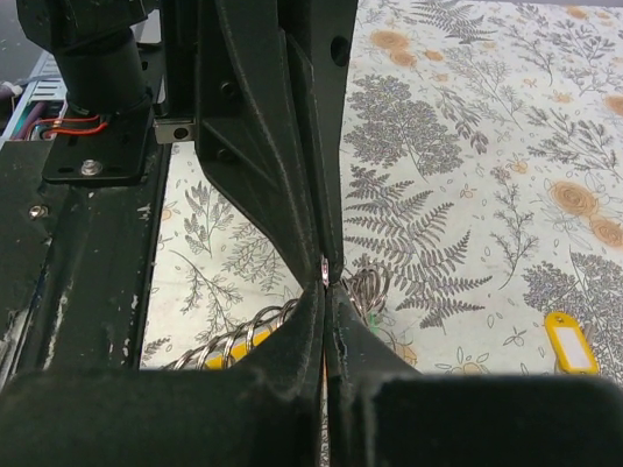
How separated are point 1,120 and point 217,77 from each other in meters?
0.32

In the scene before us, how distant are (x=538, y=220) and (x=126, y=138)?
0.34 meters

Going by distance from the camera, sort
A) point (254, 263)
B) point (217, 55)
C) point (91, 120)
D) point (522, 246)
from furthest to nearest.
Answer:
point (91, 120) → point (522, 246) → point (254, 263) → point (217, 55)

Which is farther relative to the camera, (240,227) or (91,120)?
(91,120)

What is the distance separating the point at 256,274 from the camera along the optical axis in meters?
0.31

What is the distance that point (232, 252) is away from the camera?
0.32 meters

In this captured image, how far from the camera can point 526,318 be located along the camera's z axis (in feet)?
0.97

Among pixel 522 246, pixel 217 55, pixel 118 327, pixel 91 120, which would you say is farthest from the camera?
pixel 91 120

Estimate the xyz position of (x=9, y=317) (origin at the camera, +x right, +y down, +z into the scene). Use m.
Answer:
(-0.178, 0.050, 0.272)

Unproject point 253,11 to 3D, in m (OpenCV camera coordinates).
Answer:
(-0.018, -0.068, 0.140)

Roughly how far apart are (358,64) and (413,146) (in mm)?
138

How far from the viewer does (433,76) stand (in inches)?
18.97

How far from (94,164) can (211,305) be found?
0.15 m

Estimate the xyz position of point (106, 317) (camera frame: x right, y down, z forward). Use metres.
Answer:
(-0.124, 0.051, 0.280)

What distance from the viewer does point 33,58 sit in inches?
17.81

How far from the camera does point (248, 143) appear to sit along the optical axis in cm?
17.6

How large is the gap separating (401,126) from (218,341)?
0.26 meters

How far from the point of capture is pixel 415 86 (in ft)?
1.53

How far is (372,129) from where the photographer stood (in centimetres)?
41.5

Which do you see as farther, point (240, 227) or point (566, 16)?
point (566, 16)

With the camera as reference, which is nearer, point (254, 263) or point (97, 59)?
point (254, 263)

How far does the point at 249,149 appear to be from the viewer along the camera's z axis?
6.85 inches

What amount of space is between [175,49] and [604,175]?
38.5cm
